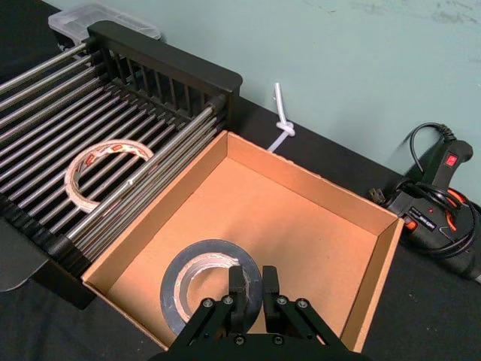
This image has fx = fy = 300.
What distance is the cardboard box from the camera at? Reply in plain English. The cardboard box sits about 29.0 cm away.
